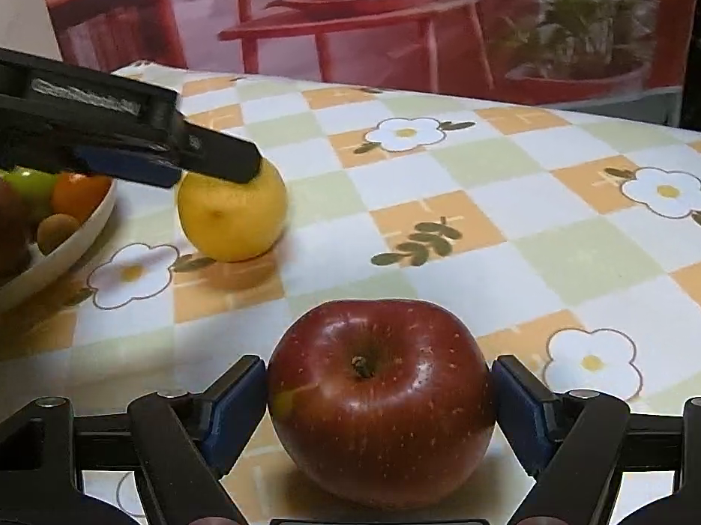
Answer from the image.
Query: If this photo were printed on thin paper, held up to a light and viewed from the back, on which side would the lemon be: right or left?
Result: right
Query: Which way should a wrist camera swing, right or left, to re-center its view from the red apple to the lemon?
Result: left
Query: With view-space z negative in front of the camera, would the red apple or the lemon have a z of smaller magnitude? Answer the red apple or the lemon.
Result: the red apple
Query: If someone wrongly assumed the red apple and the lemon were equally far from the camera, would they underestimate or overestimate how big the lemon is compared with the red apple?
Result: underestimate
